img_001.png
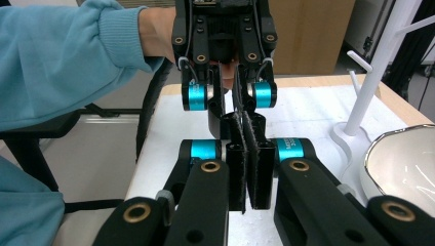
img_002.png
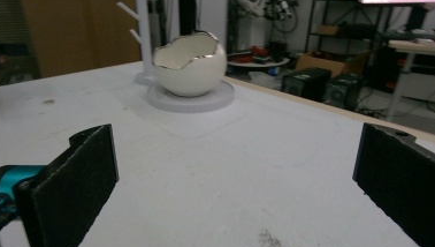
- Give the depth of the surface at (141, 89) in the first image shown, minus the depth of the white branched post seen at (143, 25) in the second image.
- 1481 millimeters
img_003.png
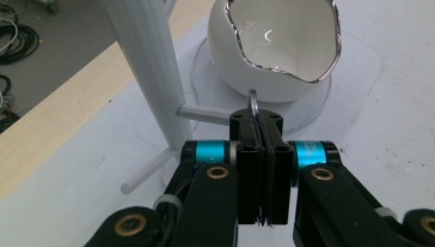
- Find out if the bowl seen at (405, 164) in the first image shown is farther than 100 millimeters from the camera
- yes
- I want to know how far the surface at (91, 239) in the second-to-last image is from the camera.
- 198 millimeters
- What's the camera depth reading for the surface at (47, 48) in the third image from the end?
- 274 millimeters
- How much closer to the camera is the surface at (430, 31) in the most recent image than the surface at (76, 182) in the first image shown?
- 885 millimeters
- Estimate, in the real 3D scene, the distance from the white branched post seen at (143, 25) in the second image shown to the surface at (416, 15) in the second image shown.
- 1578 millimeters
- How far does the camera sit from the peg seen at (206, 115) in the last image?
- 119 millimeters
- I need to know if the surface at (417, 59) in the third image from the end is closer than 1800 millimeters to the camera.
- yes
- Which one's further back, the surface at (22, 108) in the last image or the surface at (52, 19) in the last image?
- the surface at (52, 19) in the last image
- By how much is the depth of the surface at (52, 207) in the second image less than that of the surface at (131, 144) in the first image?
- 1406 millimeters
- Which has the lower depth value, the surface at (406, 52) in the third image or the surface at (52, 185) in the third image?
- the surface at (52, 185) in the third image
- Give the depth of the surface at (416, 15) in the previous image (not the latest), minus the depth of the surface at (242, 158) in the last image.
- 1325 millimeters
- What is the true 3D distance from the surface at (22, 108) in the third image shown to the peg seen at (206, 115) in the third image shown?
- 1199 millimeters
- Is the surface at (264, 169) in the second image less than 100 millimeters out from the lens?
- no
